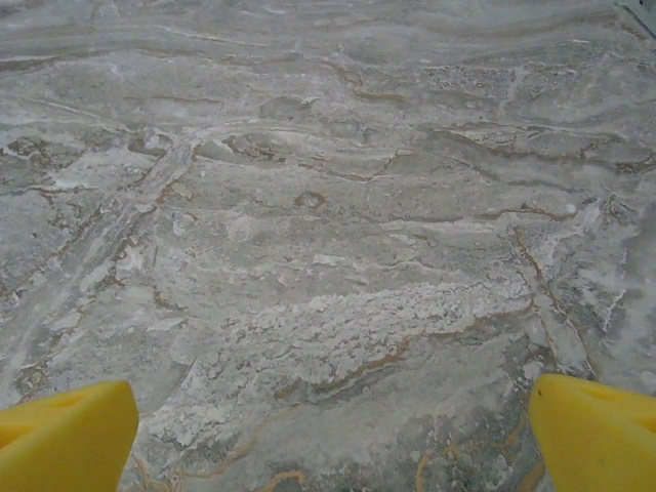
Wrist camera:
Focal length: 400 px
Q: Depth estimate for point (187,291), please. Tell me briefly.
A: Roughly 6.7 inches.
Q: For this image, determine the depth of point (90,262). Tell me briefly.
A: I'd say 7.2 inches.
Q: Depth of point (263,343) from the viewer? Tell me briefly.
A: I'd say 6.1 inches.
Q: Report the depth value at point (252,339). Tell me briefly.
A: Estimated at 6.2 inches.
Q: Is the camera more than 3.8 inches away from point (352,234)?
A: yes
